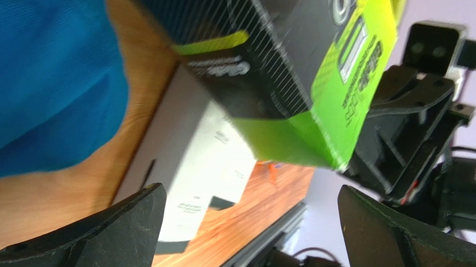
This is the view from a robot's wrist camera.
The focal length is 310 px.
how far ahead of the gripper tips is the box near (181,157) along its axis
29 mm
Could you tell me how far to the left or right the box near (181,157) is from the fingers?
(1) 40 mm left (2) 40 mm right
(1)
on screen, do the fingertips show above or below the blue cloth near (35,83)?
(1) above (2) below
(2)
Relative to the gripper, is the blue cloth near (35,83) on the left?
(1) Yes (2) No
(1)
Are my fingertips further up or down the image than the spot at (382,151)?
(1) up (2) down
(2)
